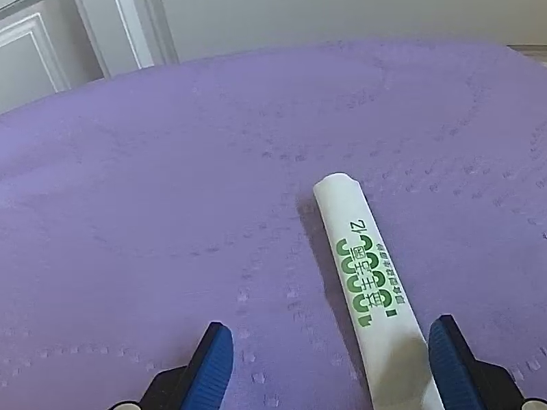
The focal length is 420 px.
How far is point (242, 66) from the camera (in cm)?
24.5
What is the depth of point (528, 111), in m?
0.20
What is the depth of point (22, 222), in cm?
17.9
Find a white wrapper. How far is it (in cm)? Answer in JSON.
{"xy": [405, 398], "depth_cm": 11.4}
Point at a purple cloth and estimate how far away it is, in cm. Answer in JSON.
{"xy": [59, 252], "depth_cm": 16.5}
